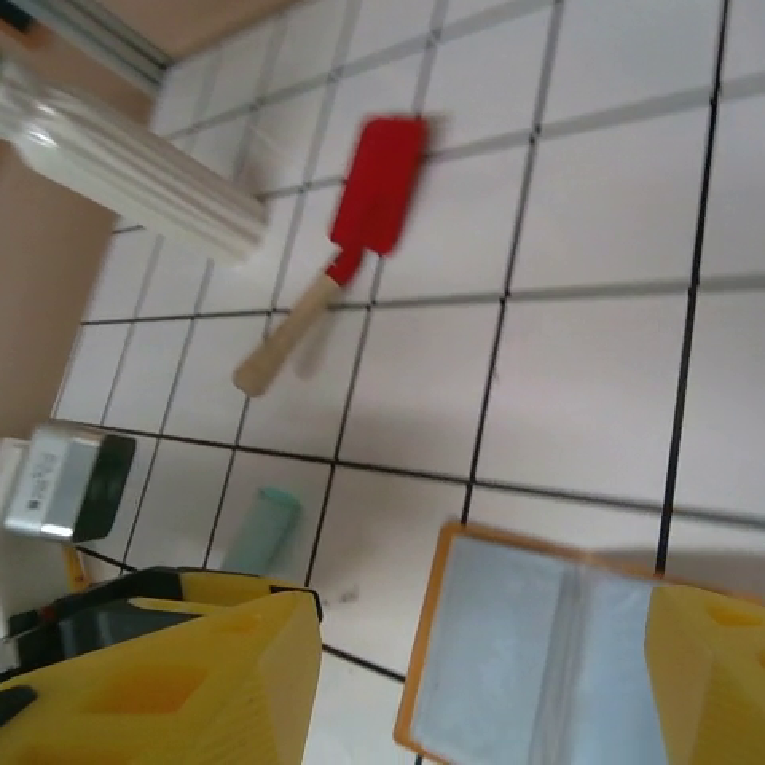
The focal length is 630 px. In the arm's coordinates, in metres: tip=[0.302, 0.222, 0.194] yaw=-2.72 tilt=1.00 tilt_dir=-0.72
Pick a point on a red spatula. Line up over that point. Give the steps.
Red spatula: at (392, 144)
Spot straight below the gripper: (749, 640)
Offset right in the image ≈ -0.155 m
Offset up in the image ≈ 0.300 m
Image right, in the arm's axes = (cos(yaw), sin(yaw)) = (cos(-2.72), sin(-2.72)) = (-0.912, -0.409)
Image up, in the arm's axes = (-sin(yaw), cos(yaw)) = (0.409, -0.912)
Move = offset right * image right + offset up * image up = -0.155 * (-0.912, -0.409) + 0.300 * (0.409, -0.912) = (0.264, -0.210) m
Target = tip + move = (0.302, 0.222) + (0.264, -0.210) = (0.566, 0.012) m
Distance to move = sqrt(0.264^2 + (-0.210)^2) = 0.337 m
Lined up before the move (within 0.02 m)? 0.337 >= 0.02, so no
